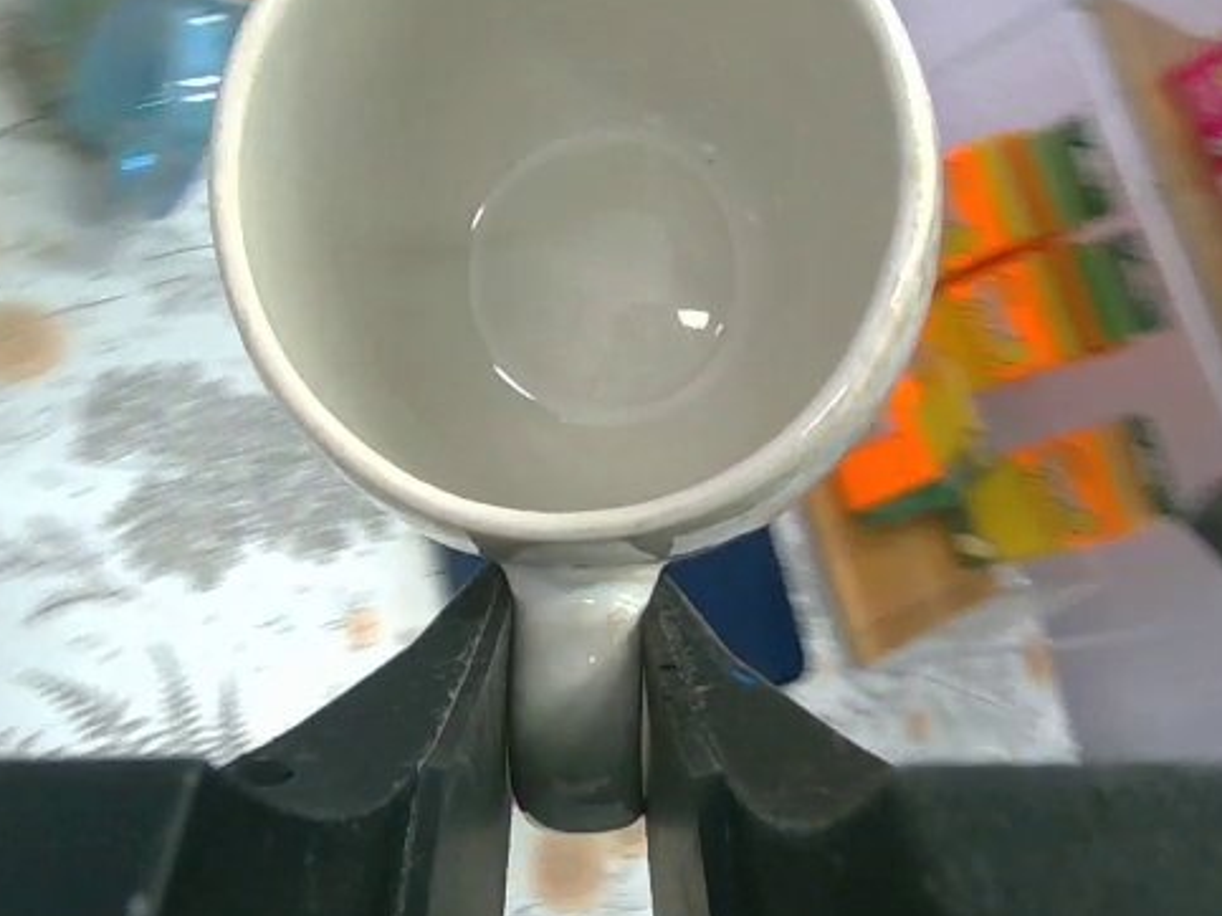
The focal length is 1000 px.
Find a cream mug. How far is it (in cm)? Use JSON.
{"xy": [575, 140], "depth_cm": 15.6}
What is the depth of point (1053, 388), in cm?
70.3
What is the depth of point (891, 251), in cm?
11.2
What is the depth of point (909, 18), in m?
0.853
